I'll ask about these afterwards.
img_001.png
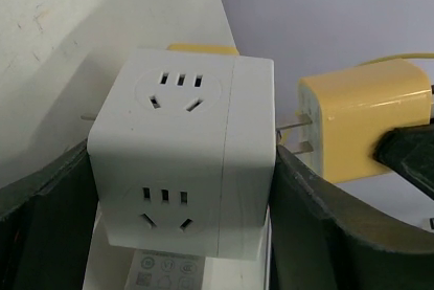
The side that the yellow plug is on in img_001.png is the right.
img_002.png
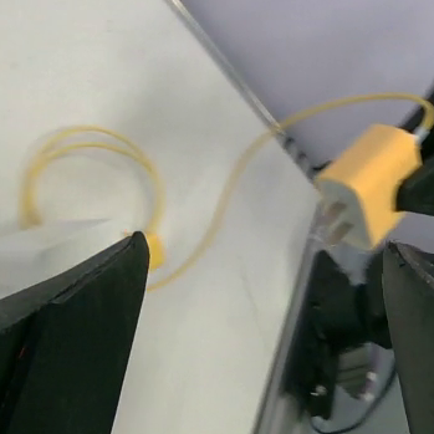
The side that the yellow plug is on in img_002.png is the right.
